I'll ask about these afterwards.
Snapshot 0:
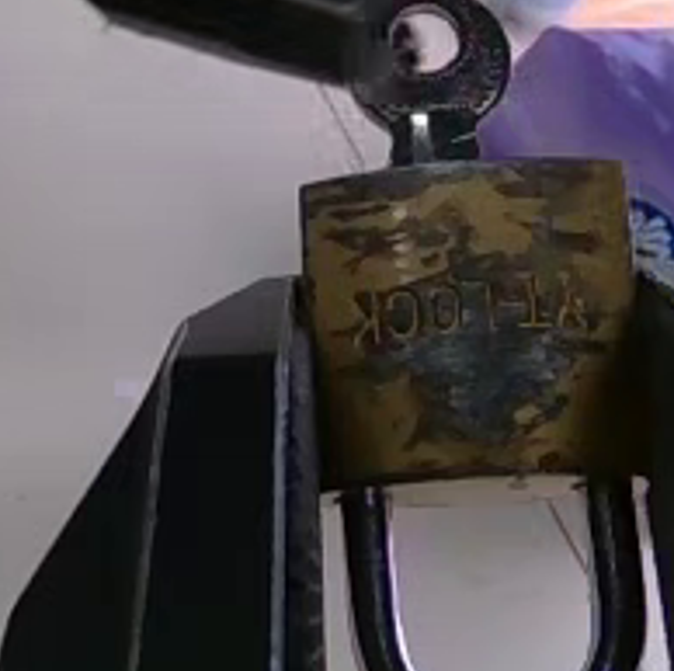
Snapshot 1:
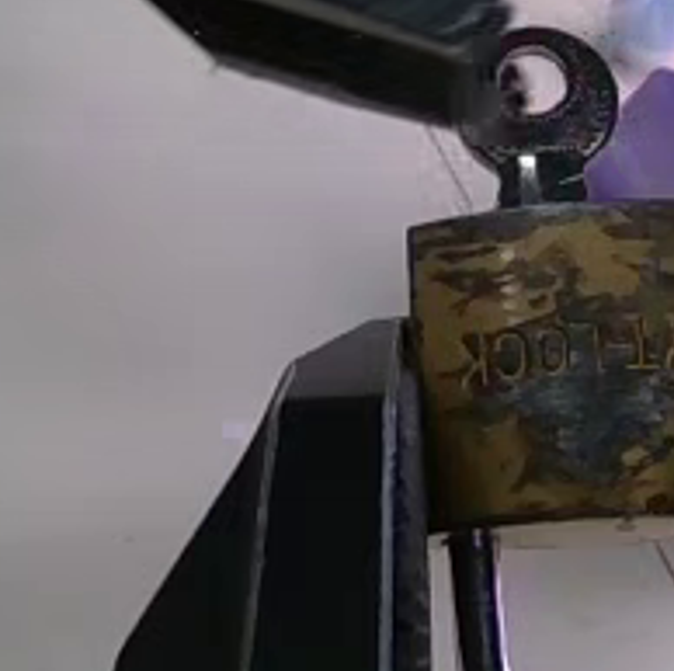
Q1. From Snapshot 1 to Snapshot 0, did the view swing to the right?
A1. yes

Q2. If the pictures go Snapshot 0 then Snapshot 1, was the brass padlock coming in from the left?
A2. yes

